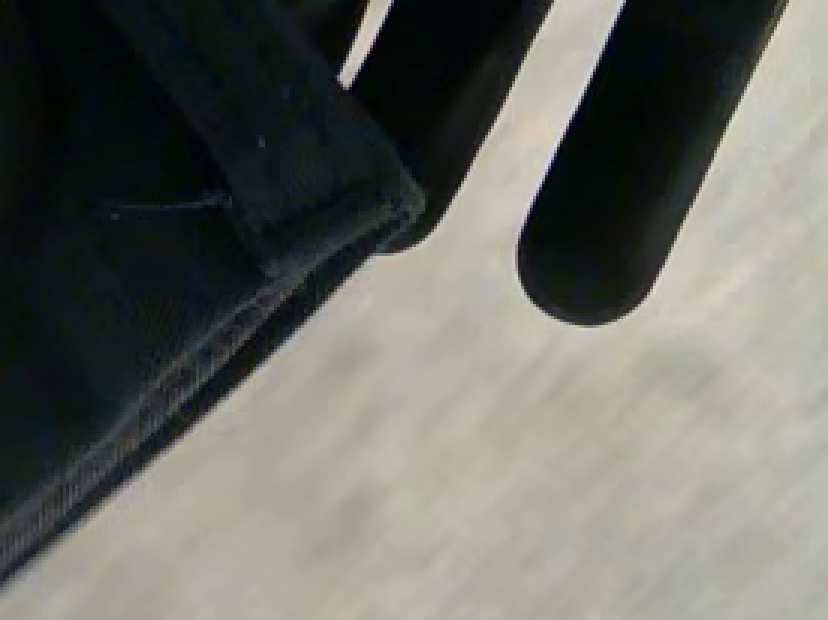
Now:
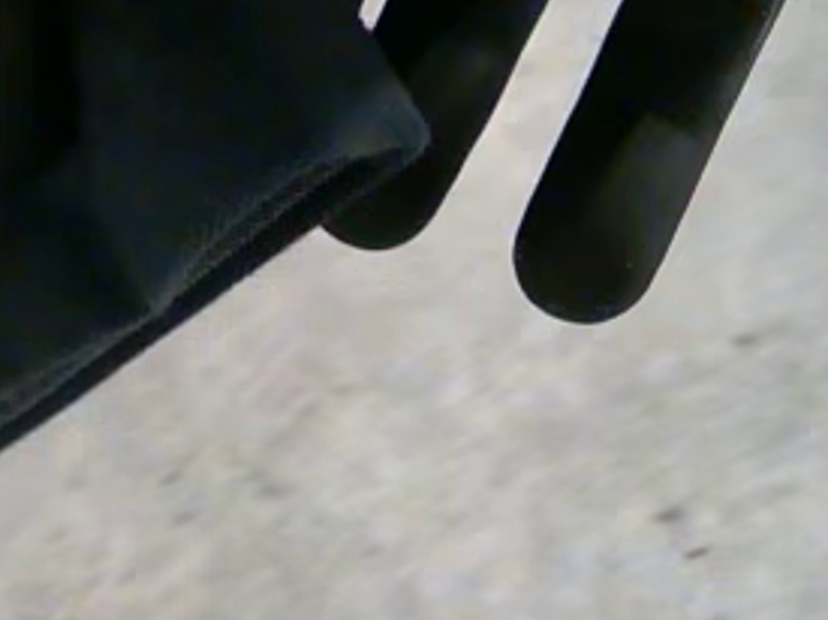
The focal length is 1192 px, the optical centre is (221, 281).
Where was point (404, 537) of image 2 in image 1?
out of view
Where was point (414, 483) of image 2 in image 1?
out of view
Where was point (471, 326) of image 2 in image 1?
out of view
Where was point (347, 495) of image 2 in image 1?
out of view
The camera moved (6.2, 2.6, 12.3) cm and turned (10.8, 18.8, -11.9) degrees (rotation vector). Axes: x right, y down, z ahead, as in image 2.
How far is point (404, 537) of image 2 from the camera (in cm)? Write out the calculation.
Match in image 1: out of view, so can't triangulate
Estimated depth ≈ 60.4 cm
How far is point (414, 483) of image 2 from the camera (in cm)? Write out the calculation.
Match in image 1: out of view, so can't triangulate
Estimated depth ≈ 61.6 cm
